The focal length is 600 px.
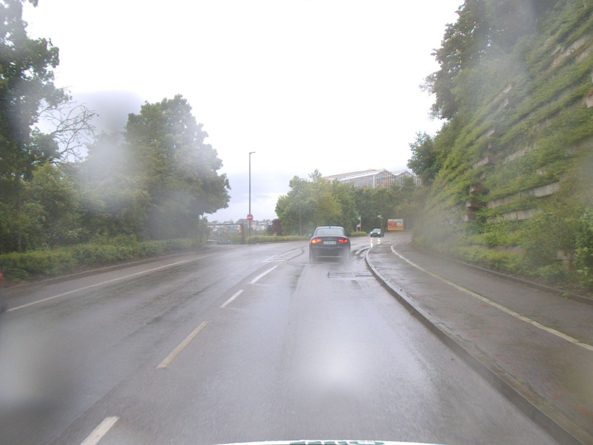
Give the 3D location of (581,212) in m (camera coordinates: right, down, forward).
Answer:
(5.06, -0.17, 10.55)

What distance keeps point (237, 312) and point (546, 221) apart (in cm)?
796

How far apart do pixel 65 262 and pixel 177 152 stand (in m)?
18.2

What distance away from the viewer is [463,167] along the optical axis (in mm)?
27884

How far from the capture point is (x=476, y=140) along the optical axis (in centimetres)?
2793

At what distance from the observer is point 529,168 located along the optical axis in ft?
61.2

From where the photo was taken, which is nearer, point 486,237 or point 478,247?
point 486,237

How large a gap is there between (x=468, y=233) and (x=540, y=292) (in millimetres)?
12944

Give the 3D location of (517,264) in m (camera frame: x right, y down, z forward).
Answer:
(5.15, 0.94, 13.87)

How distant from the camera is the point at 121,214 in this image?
2311cm

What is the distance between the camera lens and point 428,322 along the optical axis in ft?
28.8

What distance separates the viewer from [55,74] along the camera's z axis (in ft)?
40.9

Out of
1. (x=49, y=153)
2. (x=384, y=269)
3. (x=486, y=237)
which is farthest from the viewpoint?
(x=486, y=237)

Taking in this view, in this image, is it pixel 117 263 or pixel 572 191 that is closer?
pixel 572 191

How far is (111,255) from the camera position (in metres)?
19.4

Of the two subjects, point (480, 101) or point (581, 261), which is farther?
point (480, 101)

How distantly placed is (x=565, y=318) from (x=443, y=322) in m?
1.72

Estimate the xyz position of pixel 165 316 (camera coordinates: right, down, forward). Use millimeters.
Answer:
(-2094, 1434, 9606)

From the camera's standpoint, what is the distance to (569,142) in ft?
45.9

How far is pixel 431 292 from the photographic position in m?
11.7

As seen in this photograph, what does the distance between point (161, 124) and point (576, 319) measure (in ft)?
101

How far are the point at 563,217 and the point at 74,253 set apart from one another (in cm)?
1284

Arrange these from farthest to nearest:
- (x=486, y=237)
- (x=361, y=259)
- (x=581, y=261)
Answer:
(x=361, y=259)
(x=486, y=237)
(x=581, y=261)
